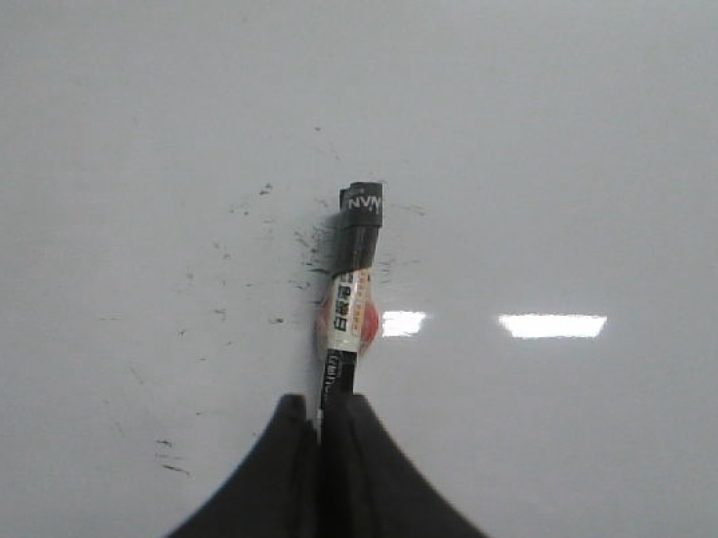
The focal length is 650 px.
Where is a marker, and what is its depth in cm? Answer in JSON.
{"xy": [359, 224], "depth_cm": 30.1}
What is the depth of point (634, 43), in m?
0.340
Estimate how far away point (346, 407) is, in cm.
11.6
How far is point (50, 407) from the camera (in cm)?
33.1
